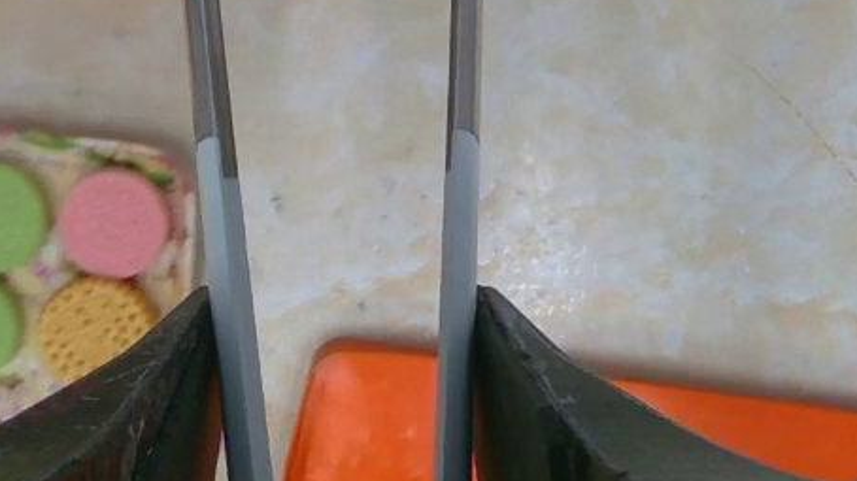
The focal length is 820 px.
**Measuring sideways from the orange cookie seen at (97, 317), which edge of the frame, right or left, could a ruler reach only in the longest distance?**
Right.

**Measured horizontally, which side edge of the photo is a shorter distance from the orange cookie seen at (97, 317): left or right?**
Left.

